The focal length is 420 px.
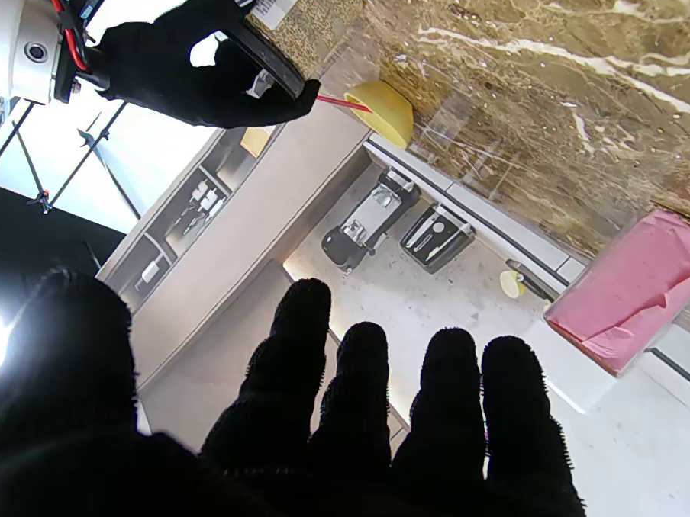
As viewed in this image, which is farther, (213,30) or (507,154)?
(507,154)

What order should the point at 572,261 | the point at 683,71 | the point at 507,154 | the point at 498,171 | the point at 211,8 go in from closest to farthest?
1. the point at 683,71
2. the point at 211,8
3. the point at 507,154
4. the point at 498,171
5. the point at 572,261

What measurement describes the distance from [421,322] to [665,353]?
1.085ft

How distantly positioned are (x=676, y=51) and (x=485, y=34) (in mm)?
104

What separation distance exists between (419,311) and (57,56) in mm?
608

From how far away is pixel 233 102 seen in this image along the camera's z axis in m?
0.326

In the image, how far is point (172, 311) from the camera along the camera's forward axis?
98.8 cm

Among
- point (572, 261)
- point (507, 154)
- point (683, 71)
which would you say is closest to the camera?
point (683, 71)

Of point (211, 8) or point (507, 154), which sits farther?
point (507, 154)

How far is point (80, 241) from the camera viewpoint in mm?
3113

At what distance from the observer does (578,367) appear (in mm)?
269

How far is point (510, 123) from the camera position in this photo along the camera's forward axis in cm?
32.6

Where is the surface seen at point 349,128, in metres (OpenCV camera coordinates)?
(0.008, -0.280, 0.903)

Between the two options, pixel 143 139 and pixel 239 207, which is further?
pixel 143 139

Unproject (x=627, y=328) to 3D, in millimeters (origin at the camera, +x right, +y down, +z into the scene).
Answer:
(171, 43, 264)

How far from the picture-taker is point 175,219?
1115 millimetres

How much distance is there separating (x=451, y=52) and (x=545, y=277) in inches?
18.43

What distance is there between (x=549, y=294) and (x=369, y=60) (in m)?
0.449

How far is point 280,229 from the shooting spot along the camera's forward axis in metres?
0.927

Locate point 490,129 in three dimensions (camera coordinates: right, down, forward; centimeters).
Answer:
(12.2, -10.9, 36.1)

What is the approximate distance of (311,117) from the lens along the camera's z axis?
0.958m

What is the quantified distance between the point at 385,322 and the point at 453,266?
0.152 metres

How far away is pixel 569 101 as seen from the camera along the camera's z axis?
247mm
